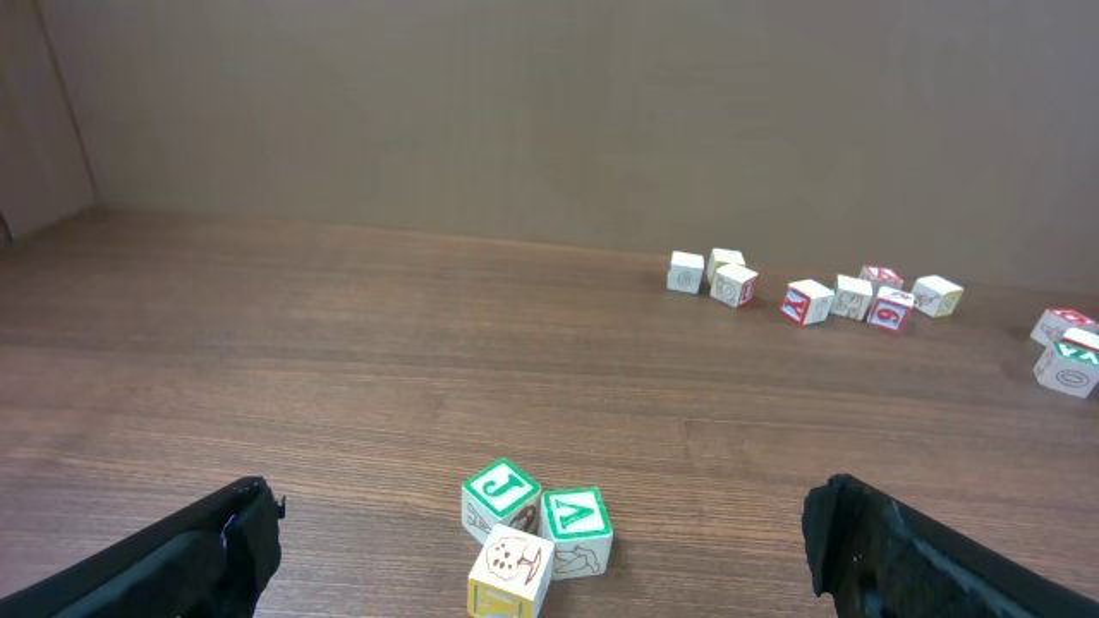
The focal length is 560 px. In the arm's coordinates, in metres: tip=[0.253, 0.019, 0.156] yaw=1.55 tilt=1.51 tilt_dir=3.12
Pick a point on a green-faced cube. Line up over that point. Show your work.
Green-faced cube: pixel (502, 491)
Going straight down, the gripper lands: below the picture
Offset right in the picture ≈ -0.013 m
Offset up in the picture ≈ 0.130 m
Picture right, in the arm's axes = (cos(yaw), sin(yaw)) = (cos(1.55), sin(1.55)) = (0.021, 1.000)
Picture up, in the arm's axes = (-sin(yaw), cos(yaw)) = (-1.000, 0.021)
Move = offset right × picture right + offset up × picture up = -0.013 × (0.021, 1.000) + 0.130 × (-1.000, 0.021) = (-0.130, -0.010) m
New position = tip + move = (0.253, 0.019) + (-0.130, -0.010) = (0.123, 0.009) m
Distance to move = √((-0.130)² + (-0.010)²) = 0.130 m
Lined up before moving (within 0.02 m)? 0.130 ≥ 0.02, so no
